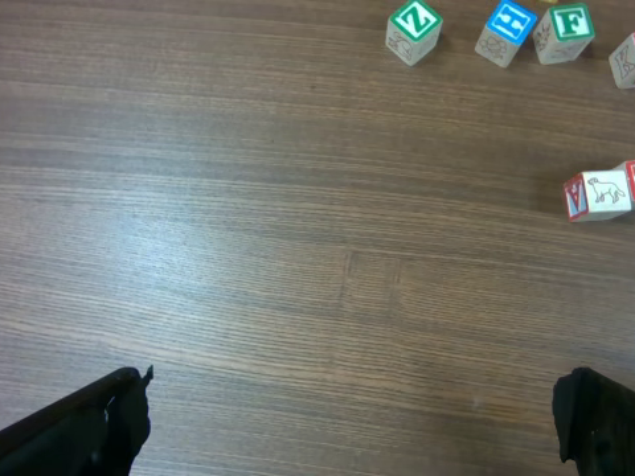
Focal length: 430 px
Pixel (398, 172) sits 12.6 in from the camera.
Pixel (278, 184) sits 12.9 in from the camera.
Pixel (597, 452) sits 3.1 in from the camera.
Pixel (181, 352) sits 12.2 in from the camera.
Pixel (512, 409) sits 11.0 in from the camera.
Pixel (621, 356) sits 10.9 in from the camera.
